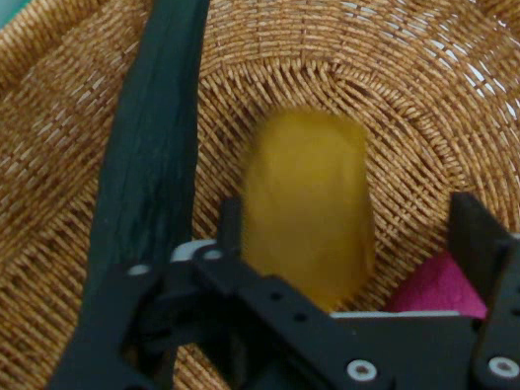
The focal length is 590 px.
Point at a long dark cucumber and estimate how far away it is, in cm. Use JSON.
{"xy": [155, 134], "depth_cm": 20.5}
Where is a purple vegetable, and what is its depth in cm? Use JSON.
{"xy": [431, 289], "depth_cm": 24.7}
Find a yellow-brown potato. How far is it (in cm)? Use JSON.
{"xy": [308, 202], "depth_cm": 26.7}
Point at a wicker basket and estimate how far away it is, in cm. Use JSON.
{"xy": [23, 54], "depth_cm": 23.8}
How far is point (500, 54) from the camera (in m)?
0.267
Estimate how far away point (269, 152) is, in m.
0.274
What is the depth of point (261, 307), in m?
0.114
